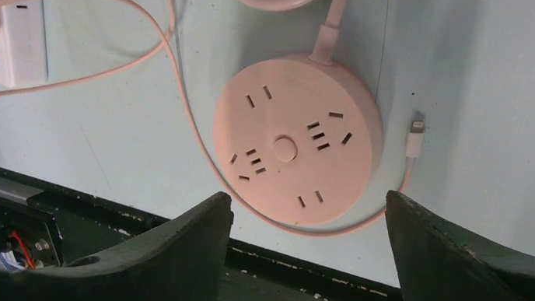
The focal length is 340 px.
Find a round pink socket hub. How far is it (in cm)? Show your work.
Position in the image: (298, 129)
Endpoints: (219, 98), (372, 175)
Size in the image = sqrt((372 - 219)^2 + (175 - 98)^2) = 171 px
Real size: about 9.8 cm
Distance from the camera = focal length * real size / size in the image = 340 * 9.8 / 171 = 19.5 cm
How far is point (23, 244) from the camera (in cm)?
39.2
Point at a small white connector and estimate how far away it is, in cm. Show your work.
Position in the image: (414, 137)
Endpoints: (412, 157), (418, 121)
Size in the image = sqrt((418 - 412)^2 + (157 - 121)^2) = 36 px
Real size: about 2.1 cm
Distance from the camera = focal length * real size / size in the image = 340 * 2.1 / 36 = 19.8 cm
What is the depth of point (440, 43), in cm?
16.8
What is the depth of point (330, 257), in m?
0.245
